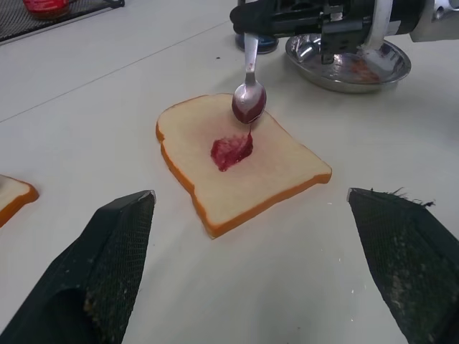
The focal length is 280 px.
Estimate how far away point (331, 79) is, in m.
0.286
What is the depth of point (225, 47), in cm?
37.4
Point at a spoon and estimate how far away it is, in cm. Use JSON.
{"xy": [249, 97], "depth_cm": 23.0}
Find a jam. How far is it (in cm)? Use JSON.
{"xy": [228, 150], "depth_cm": 22.7}
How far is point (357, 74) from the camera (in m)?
0.331
